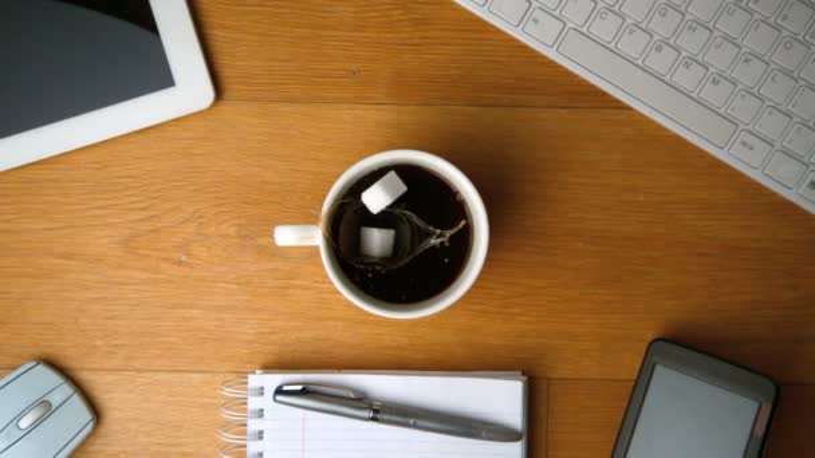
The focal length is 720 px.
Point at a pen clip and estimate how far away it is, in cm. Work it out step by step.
Location: (319, 390)
Endpoints: (275, 389), (363, 394)
Apparent span = √((363 - 275)² + (394 - 389)²) = 88 px
Actual span ≈ 5.1 cm
Depth = focal length · actual span / apparent span = 720 · 5.1 / 88 = 41.7 cm
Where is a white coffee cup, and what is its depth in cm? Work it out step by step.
Location: (337, 271)
Endpoints: (278, 241), (487, 228)
Apparent span = √((487 - 278)² + (241 - 228)²) = 209 px
Actual span ≈ 10.4 cm
Depth = focal length · actual span / apparent span = 720 · 10.4 / 209 = 35.8 cm
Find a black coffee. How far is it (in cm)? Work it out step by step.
Location: (410, 237)
Endpoints: (335, 253), (469, 221)
Apparent span = √((469 - 335)² + (253 - 221)²) = 138 px
Actual span ≈ 7.4 cm
Depth = focal length · actual span / apparent span = 720 · 7.4 / 138 = 38.6 cm
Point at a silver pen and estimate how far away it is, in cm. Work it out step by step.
Location: (386, 414)
Endpoints: (276, 390), (520, 438)
Apparent span = √((520 - 276)² + (438 - 390)²) = 249 px
Actual span ≈ 14.1 cm
Depth = focal length · actual span / apparent span = 720 · 14.1 / 249 = 40.8 cm
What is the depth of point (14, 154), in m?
0.41
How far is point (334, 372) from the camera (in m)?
0.42
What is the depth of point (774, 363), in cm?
41.9
